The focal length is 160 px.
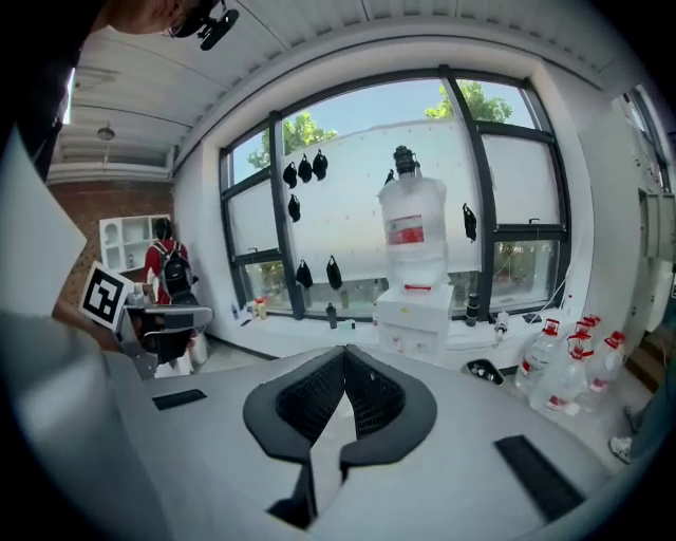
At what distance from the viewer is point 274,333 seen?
1349 mm

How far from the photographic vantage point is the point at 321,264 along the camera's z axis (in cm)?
144.3

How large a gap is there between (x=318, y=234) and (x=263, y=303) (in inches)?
40.96

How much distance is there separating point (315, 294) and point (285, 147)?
1507 millimetres

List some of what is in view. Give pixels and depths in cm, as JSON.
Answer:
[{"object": "dispenser", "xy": [414, 317], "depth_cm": 57.8}]

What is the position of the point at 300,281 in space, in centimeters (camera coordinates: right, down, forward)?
(-43.0, 11.8, 148.8)

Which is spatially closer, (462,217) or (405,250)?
(405,250)

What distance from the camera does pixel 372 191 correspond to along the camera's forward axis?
1.173 m

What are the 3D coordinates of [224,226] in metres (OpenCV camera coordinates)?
(-1.495, -0.526, 1.662)

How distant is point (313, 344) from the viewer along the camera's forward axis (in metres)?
1.222

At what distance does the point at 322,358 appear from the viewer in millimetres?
91

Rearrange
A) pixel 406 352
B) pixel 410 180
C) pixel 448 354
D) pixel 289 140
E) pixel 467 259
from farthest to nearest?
pixel 289 140, pixel 467 259, pixel 448 354, pixel 406 352, pixel 410 180

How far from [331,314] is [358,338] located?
0.313 metres

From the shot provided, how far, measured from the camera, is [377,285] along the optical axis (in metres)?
1.327

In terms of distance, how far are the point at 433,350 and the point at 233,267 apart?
216.6cm

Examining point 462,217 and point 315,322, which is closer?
point 462,217

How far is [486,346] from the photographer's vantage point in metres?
0.807

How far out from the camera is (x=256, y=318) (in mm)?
1662
